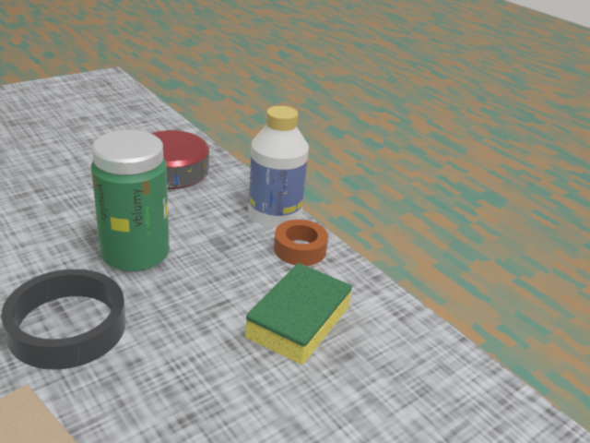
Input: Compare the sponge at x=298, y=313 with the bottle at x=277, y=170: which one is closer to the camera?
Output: sponge
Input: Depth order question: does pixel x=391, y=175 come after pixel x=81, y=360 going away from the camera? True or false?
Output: true
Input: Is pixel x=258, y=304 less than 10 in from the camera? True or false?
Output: false
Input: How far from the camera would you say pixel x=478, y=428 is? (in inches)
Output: 18.3
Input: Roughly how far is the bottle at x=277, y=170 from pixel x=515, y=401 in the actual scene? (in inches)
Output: 11.7
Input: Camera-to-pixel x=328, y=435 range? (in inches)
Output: 17.7
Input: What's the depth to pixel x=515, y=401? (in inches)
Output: 19.3
